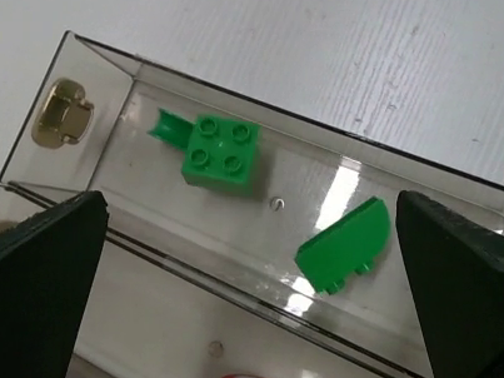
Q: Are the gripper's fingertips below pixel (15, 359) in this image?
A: No.
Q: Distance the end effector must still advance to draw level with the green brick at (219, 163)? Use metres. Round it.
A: About 0.06 m, forward only.
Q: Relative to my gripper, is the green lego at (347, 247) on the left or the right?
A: Right for the green lego at (347, 247).
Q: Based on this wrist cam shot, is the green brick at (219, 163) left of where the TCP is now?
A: yes
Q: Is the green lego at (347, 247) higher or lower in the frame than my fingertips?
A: In the frame, the green lego at (347, 247) appears lower than the fingertips.
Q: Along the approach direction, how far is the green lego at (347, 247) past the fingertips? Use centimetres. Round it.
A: 2 cm forward.
